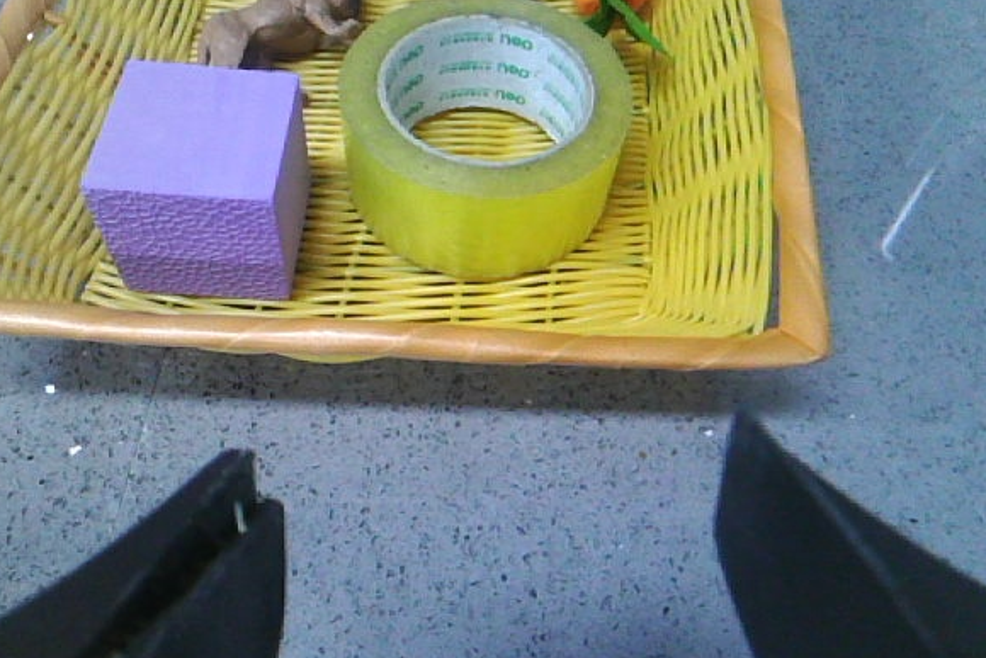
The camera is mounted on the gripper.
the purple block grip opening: 8 centimetres
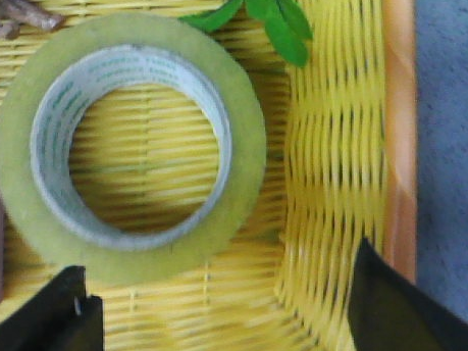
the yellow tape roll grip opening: 11 centimetres
